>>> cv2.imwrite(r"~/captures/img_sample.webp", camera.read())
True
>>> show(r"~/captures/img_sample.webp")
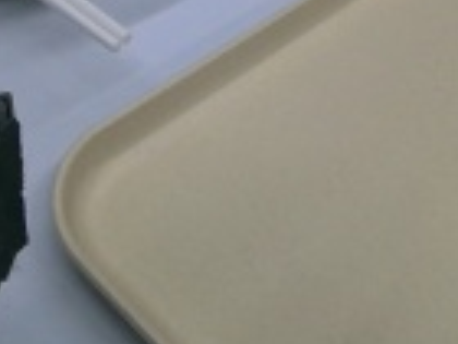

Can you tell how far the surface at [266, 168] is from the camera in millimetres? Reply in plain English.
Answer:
Along the camera's viewing axis, the surface at [266, 168] is 237 mm out.
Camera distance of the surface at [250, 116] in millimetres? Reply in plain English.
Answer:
The surface at [250, 116] is at a depth of 251 mm.
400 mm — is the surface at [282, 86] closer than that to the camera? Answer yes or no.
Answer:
yes
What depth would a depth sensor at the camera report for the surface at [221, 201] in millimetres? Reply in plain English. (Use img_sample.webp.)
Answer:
Relative to the camera, the surface at [221, 201] sits at a depth of 227 mm.
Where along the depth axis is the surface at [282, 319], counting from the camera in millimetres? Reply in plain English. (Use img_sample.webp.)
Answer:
Judging by eye, the surface at [282, 319] is 204 mm from the camera.
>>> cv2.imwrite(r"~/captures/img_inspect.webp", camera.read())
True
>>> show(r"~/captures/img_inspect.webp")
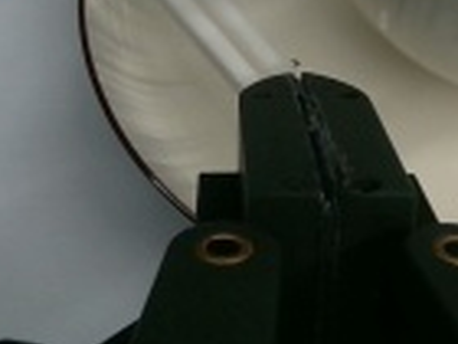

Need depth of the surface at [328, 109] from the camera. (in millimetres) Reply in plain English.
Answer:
The depth of the surface at [328, 109] is 95 mm.
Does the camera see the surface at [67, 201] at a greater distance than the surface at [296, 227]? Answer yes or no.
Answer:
yes
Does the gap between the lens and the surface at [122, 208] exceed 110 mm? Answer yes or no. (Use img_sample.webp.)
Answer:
yes
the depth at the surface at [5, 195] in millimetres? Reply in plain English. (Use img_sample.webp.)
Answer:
The camera is separated from the surface at [5, 195] by 91 mm.
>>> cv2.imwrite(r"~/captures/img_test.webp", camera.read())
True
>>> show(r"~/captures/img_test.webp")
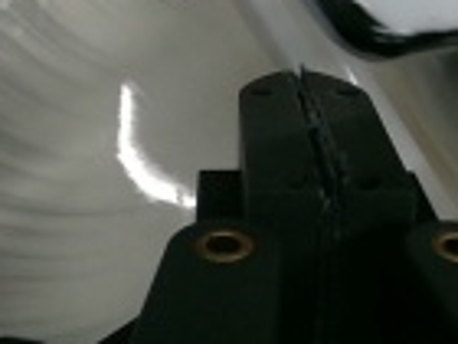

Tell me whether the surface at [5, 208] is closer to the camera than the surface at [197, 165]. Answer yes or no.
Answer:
yes
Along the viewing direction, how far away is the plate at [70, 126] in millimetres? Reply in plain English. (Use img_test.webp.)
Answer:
Seen from the camera, the plate at [70, 126] lies at a depth of 126 mm.
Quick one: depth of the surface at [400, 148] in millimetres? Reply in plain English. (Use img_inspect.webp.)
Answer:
The camera is separated from the surface at [400, 148] by 194 mm.
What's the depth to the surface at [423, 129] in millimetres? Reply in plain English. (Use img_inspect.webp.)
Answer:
Along the camera's viewing axis, the surface at [423, 129] is 197 mm out.
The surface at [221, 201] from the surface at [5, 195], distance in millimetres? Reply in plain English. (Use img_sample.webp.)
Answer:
The surface at [5, 195] lies at a distance from the surface at [221, 201] of about 139 mm.
